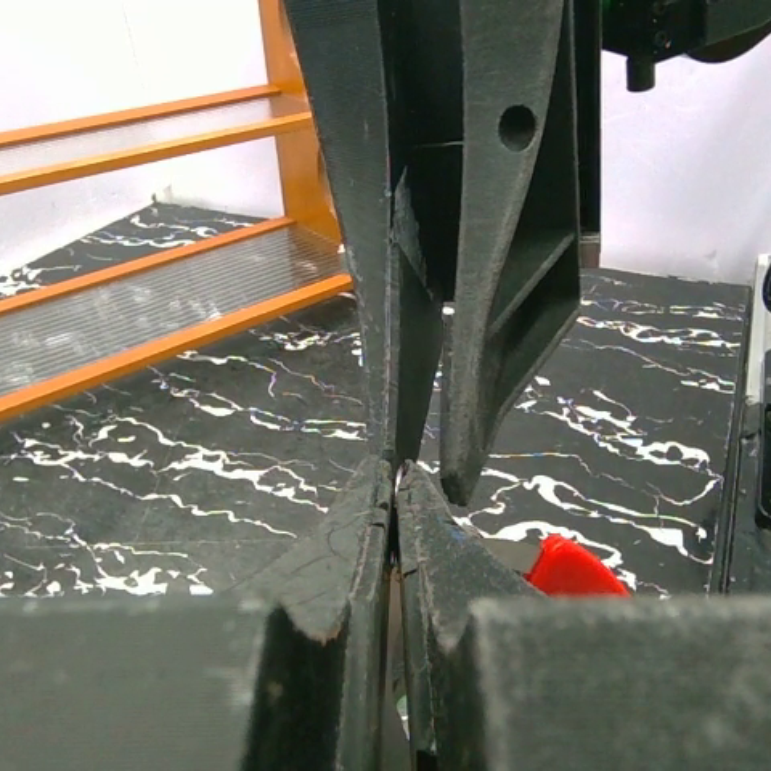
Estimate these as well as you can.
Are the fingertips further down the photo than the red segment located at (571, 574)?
no
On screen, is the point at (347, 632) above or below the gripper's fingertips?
below
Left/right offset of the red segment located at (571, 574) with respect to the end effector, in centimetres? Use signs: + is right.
4.3
